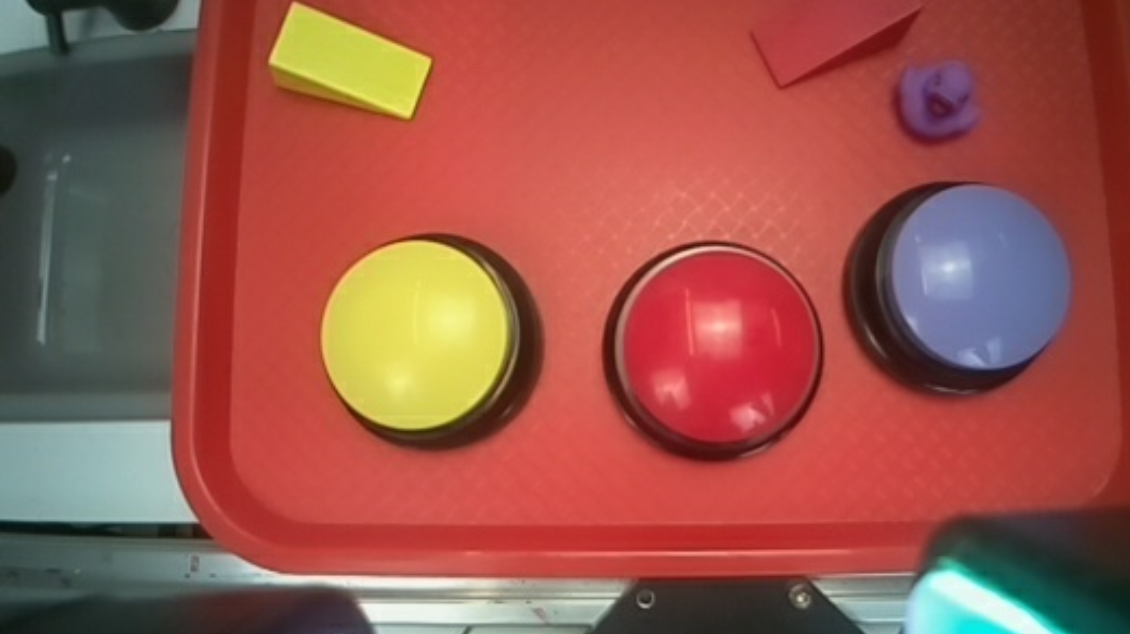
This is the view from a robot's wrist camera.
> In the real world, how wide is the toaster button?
I'd need a view that shows the toaster button, and this one doesn't.
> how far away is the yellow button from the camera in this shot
~0.270 m
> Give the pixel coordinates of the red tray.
(652, 537)
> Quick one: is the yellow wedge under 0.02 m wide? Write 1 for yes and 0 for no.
0
